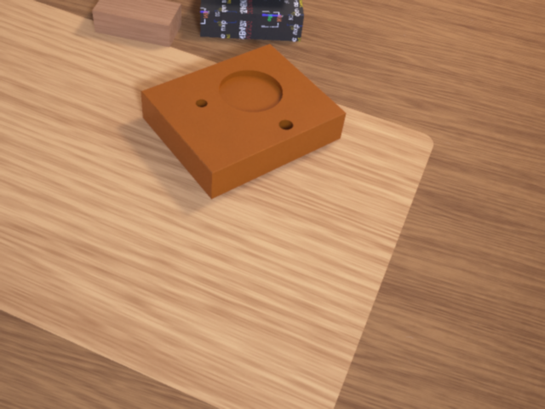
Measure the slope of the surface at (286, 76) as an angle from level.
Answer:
0 degrees
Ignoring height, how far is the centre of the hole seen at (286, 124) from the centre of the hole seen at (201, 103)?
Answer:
6 cm
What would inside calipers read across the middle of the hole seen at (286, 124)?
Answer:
1 cm
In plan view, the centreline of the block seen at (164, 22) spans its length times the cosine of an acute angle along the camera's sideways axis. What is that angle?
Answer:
12 degrees
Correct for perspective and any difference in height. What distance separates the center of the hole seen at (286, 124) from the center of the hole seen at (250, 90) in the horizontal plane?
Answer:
4 cm
